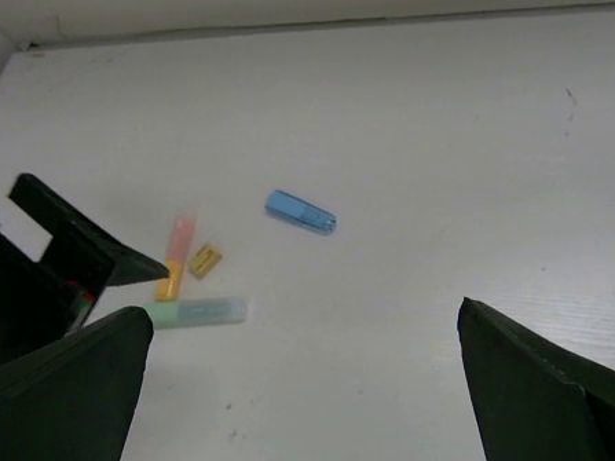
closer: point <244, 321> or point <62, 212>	point <62, 212>
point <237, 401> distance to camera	0.52 meters
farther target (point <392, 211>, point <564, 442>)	point <392, 211>
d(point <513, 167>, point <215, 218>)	0.33 meters
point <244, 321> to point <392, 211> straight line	0.19 meters
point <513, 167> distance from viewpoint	0.55 meters
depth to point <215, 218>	0.63 meters
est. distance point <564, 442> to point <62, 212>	0.34 meters
